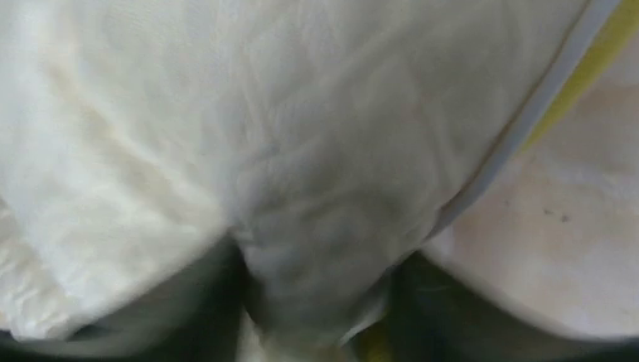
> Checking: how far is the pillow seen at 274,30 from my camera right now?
0.101 m
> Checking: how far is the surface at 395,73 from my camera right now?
0.096 m
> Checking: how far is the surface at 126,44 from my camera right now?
0.134 m
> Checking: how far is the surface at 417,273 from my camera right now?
0.101 m
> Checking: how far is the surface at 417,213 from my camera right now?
0.107 m
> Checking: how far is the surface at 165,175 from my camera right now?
0.149 m
